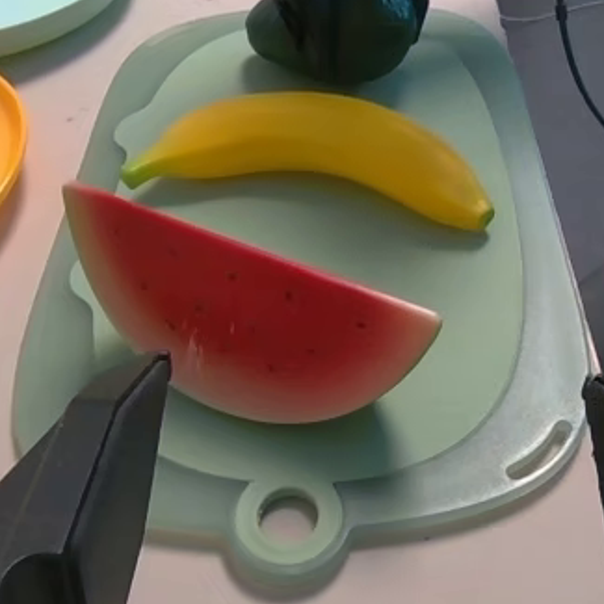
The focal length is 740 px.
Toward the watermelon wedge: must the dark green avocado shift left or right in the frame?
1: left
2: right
1
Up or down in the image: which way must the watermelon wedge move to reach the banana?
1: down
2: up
2
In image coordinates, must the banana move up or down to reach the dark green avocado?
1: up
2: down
1
